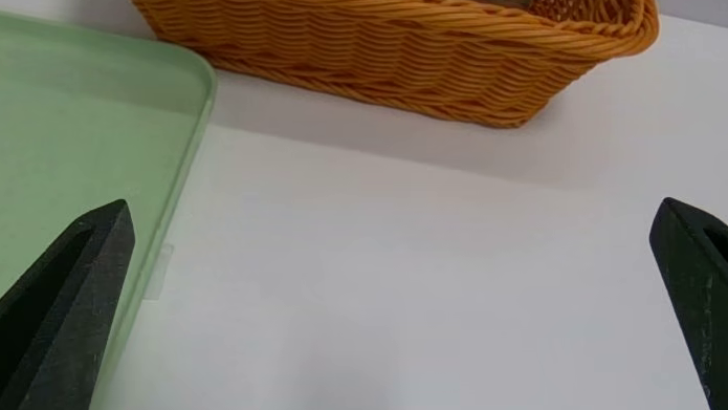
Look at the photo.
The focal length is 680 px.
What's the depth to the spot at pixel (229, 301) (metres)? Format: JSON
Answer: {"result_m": 0.294}
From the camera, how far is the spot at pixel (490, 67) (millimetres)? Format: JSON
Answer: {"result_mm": 352}
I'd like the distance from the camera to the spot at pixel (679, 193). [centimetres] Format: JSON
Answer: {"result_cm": 39.3}
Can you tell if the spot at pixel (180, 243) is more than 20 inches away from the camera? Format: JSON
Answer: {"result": false}
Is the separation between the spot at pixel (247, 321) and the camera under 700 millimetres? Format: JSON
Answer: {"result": true}
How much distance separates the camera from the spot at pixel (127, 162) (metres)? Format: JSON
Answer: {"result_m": 0.336}
